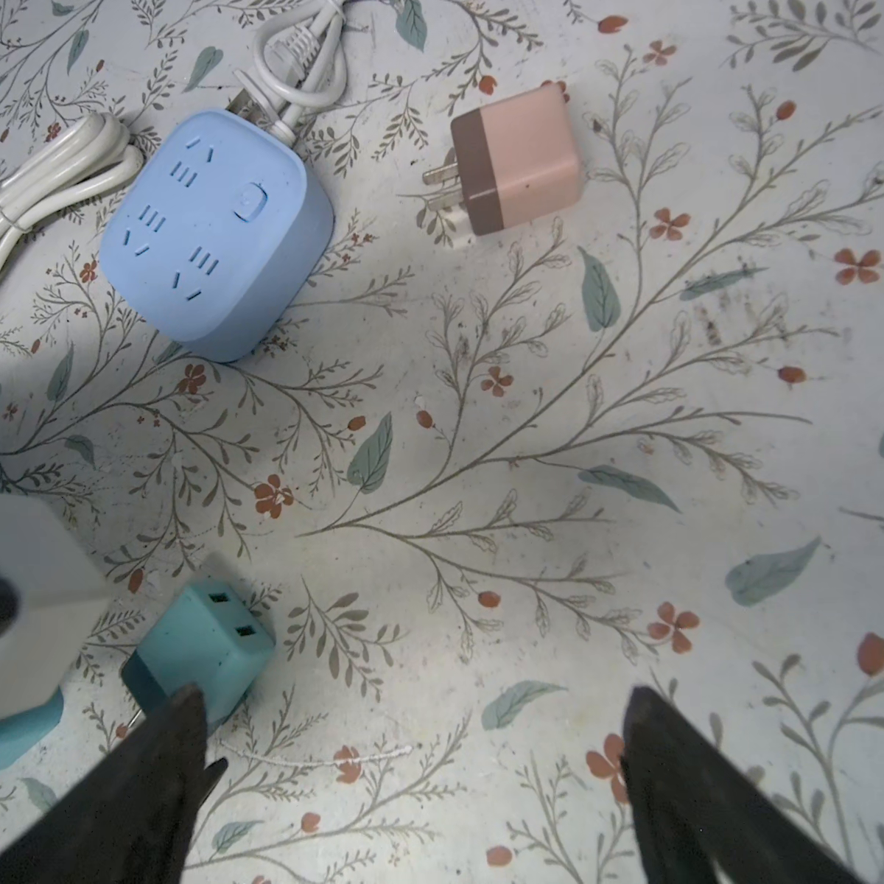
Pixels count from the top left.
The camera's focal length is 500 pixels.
Q: Dragging the blue socket cube at (216, 229) to the left in the image: away from the centre or toward the centre?
A: Away from the centre.
Q: Using clock directions with 12 straight ahead, is the blue socket cube at (216, 229) nearer 3 o'clock or 9 o'clock for someone behind the camera facing the same way?
A: 9 o'clock.
